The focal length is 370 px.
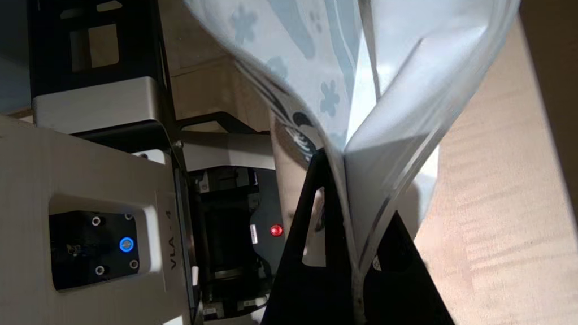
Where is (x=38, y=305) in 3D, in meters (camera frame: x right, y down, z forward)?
(-0.133, 0.076, 0.199)

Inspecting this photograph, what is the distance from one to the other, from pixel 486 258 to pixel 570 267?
0.186ft

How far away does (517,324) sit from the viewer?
0.785ft

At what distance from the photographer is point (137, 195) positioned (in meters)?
0.334

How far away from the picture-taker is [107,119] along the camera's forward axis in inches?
16.44

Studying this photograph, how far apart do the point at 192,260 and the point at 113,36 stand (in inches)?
11.31

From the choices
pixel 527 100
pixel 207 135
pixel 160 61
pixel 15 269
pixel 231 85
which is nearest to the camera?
pixel 15 269

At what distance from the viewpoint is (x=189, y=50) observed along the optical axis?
1229 mm

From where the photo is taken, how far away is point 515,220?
25.1cm

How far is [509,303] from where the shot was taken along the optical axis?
24.2 centimetres

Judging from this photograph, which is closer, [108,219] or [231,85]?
[108,219]

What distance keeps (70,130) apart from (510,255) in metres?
0.447

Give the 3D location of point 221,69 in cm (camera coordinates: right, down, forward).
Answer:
(-21.2, -30.0, 119.4)

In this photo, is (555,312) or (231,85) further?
(231,85)

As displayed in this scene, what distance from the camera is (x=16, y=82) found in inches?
44.18

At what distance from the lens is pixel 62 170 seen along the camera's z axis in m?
0.241

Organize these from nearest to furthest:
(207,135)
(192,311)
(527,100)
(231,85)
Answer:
(527,100), (192,311), (207,135), (231,85)

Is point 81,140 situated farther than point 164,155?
No

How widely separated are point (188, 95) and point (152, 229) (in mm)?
900

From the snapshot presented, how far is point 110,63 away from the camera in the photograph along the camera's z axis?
0.447m

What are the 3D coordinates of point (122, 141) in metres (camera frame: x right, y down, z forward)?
(-0.187, -0.024, 0.422)

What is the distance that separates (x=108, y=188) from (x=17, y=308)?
11.7 centimetres

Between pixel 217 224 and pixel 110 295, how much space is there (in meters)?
0.602
